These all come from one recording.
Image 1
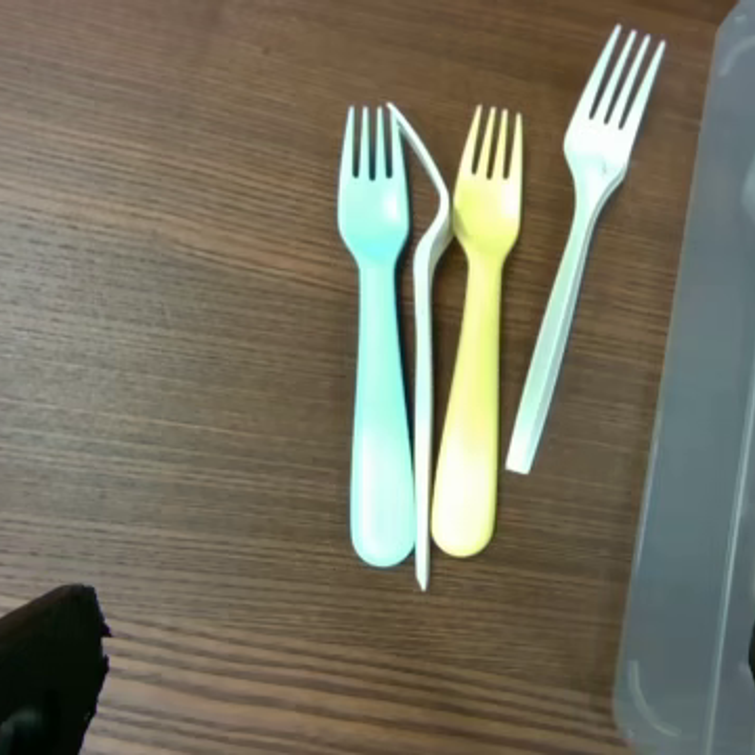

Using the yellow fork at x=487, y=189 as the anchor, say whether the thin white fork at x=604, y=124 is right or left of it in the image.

right

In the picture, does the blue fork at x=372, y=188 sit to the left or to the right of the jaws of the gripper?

left

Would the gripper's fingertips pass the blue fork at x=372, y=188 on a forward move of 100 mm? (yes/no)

no

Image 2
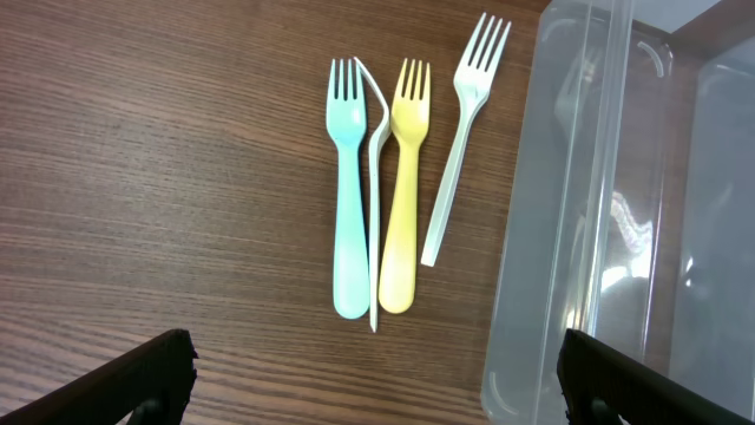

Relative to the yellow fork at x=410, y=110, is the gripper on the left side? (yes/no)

yes

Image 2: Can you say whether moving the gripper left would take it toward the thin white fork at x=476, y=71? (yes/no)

no

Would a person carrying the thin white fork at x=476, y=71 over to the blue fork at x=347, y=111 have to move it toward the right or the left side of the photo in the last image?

left

